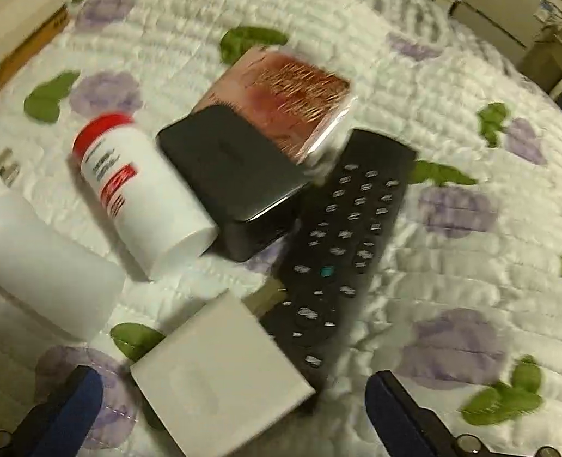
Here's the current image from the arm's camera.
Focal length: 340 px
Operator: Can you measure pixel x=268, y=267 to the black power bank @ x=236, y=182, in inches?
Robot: It comes to 1.7 inches.
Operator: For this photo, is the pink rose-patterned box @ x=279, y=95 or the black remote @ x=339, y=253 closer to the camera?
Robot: The black remote, I think.
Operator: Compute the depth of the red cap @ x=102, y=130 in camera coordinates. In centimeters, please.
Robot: It's about 13.0 centimeters away.
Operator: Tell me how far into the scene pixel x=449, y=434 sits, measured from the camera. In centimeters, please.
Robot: About 6.7 centimeters.
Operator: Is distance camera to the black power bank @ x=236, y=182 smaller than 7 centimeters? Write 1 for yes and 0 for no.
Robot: 0
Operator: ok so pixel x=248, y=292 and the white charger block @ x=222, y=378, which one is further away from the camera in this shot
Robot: Pixel x=248, y=292 sits farther back.
